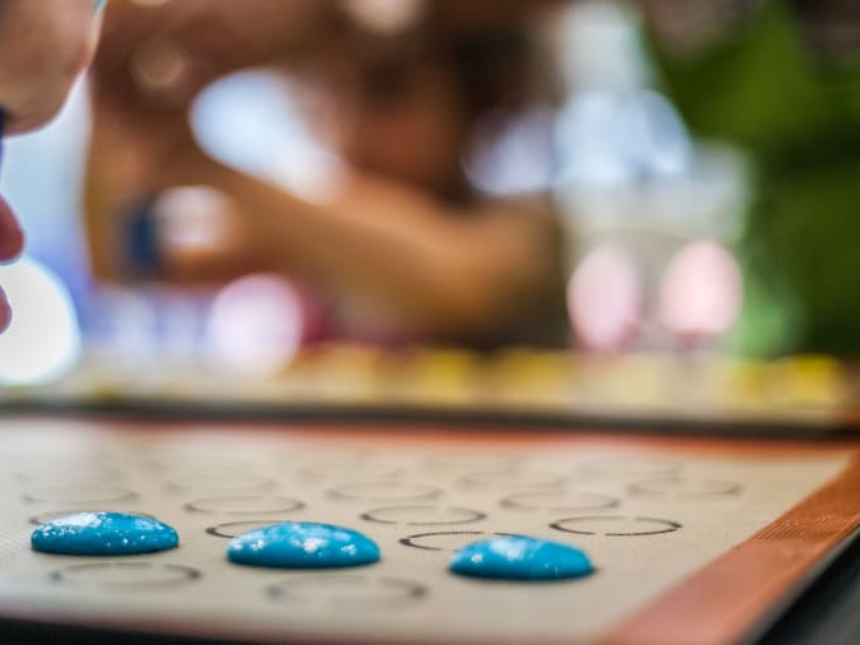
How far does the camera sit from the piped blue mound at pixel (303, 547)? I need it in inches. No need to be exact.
18 inches
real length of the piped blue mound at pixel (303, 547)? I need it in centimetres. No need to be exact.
4 centimetres
